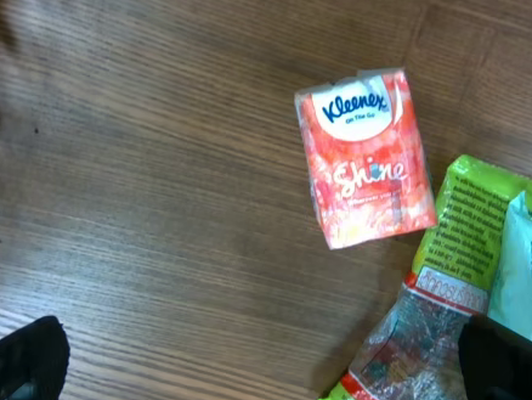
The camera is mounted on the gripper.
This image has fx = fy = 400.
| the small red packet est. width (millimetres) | 51 |
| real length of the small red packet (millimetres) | 74 |
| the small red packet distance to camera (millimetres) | 181 |
